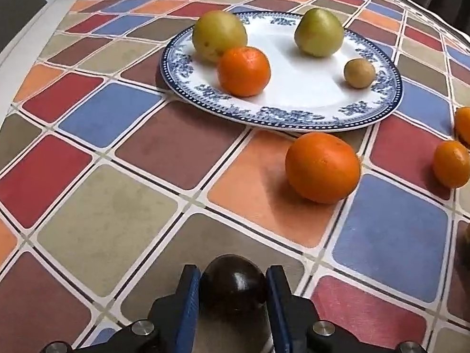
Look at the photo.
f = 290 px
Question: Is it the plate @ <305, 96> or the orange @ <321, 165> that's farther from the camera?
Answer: The plate.

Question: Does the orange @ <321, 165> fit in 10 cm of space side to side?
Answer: Yes.

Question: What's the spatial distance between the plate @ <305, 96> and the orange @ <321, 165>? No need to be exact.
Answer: 10 cm.

